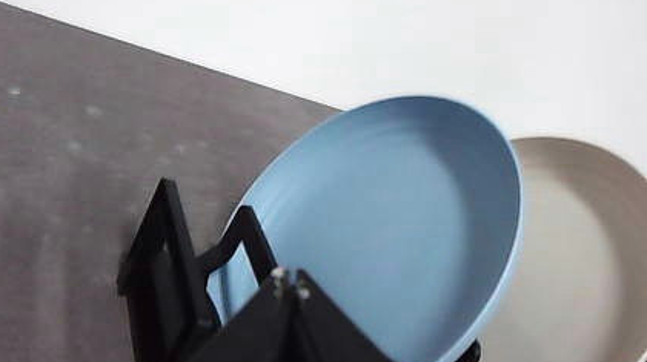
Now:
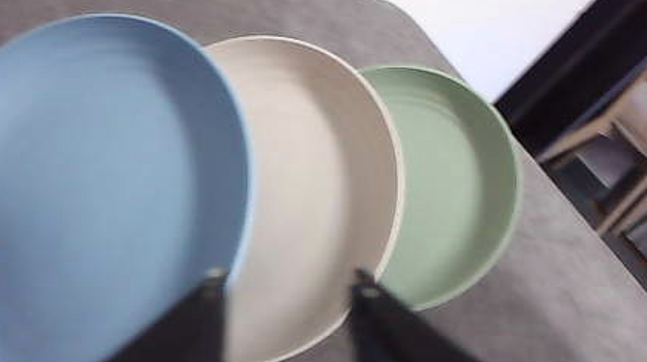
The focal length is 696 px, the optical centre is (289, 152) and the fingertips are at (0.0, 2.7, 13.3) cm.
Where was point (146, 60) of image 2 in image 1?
[429, 136]
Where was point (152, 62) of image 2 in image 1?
[435, 136]
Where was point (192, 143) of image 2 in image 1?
[465, 205]
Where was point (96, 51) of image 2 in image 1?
[386, 130]
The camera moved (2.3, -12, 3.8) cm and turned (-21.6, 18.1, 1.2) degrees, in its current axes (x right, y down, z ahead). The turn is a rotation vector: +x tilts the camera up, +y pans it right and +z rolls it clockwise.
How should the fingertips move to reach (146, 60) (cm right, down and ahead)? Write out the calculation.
Same point in image 1: (429, 136)
Lens distortion: small
Without the rotation = (429, 136) rotated by (21.6, -18.1, -1.2) degrees = (203, -143)
Disparity in y = -143 − 60 = -203 px
Pixels from centre = -143 − 152 = -295 px
Depth = (focal length × move down − pixels from centre × move ahead) ÷ disparity = (696 × (-12) − (-295) × 3.8) ÷ (-203) = (-8352 − (-1121)) ÷ (-203) = -7231 ÷ (-203) = 35.6 cm
Right of the camera = (x − centre x) × depth ÷ focal length = (146 − 289) × 35.6 ÷ 696 = -7.3 cm
Down from the camera = (y − centre y) × depth ÷ focal length = (60 − 152) × 35.6 ÷ 696 = -4.7 cm
From the fingertips = (right, down, depth) − fingertips = (-7.3, -4.7, 35.6) − (0.0, 2.7, 13.3) = (-7.3, -7.4, 22.3) cm
Between the fingers? no
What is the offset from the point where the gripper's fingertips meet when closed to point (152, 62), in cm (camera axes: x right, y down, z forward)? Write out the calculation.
Same point in image 1: (435, 136)
Lens distortion: small
Without the rotation = (435, 136) rotated by (21.6, -18.1, -1.2) degrees = (210, -143)
Disparity in y = -143 − 62 = -205 px
Pixels from centre = -143 − 152 = -295 px
Depth = (focal length × move down − pixels from centre × move ahead) ÷ disparity = (696 × (-12) − (-295) × 3.8) ÷ (-205) = (-8352 − (-1121)) ÷ (-205) = -7231 ÷ (-205) = 35.3 cm
Right of the camera = (x − centre x) × depth ÷ focal length = (152 − 289) × 35.3 ÷ 696 = -6.9 cm
Down from the camera = (y − centre y) × depth ÷ focal length = (62 − 152) × 35.3 ÷ 696 = -4.6 cm
From the fingertips = (right, down, depth) − fingertips = (-6.9, -4.6, 35.3) − (0.0, 2.7, 13.3) = (-6.9, -7.3, 22.0) cm
Between the fingers? no
